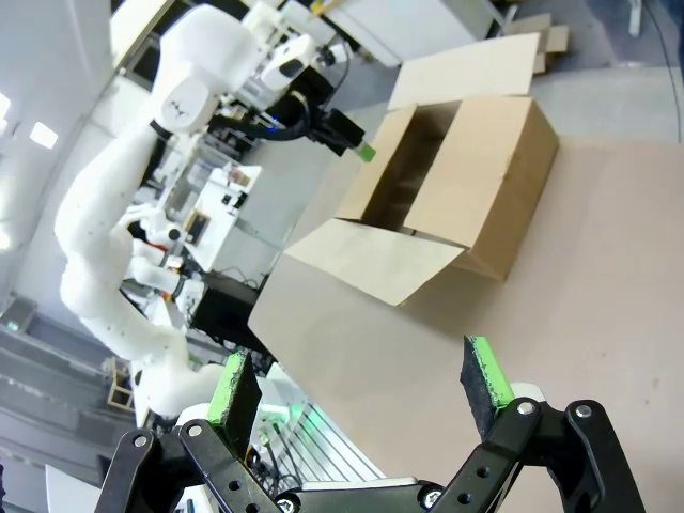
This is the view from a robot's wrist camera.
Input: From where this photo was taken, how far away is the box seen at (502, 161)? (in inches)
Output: 18.6
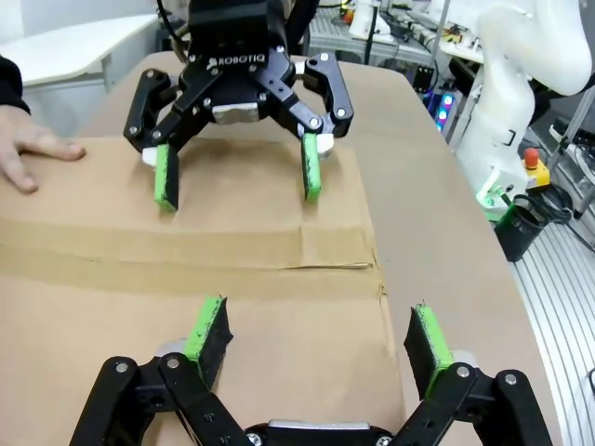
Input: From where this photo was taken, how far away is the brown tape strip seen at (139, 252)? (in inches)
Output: 6.7
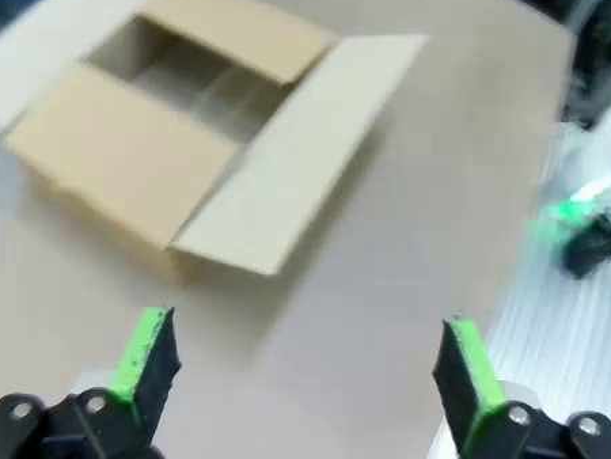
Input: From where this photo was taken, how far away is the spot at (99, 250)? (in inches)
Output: 21.5
